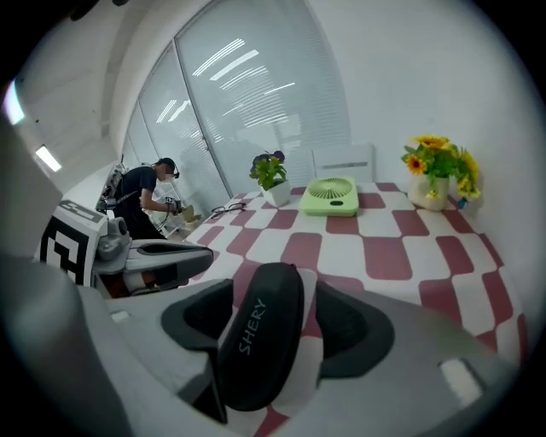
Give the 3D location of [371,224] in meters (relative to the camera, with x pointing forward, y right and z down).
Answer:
(0.214, 0.186, 0.010)

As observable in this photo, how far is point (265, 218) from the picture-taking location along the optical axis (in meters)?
0.342

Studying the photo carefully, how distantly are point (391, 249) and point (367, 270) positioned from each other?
0.058m

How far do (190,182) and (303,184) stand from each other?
1339 mm

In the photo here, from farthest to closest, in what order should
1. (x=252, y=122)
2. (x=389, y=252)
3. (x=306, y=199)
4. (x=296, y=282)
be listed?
(x=252, y=122)
(x=306, y=199)
(x=389, y=252)
(x=296, y=282)

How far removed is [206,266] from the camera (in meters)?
0.147

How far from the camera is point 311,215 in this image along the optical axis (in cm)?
29.0

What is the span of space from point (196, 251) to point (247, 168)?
0.957 meters

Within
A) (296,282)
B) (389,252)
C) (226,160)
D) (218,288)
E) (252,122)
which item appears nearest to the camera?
(218,288)

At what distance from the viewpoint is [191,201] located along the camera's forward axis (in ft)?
5.343

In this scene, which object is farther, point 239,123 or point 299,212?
point 239,123

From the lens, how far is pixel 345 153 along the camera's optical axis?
61.9 cm

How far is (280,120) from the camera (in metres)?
0.678

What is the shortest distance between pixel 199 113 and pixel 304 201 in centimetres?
120.7

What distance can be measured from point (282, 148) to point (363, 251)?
798mm

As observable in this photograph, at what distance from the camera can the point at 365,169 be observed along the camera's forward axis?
0.619 meters

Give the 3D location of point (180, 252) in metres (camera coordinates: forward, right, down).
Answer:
(0.128, -0.109, 0.039)

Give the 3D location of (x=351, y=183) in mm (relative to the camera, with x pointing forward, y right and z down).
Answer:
(293, 196, -89)

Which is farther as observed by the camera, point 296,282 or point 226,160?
point 226,160

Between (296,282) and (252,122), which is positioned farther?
(252,122)

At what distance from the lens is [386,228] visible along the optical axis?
192mm

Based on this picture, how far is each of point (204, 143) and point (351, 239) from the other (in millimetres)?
1291

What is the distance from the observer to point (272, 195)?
13.32 inches
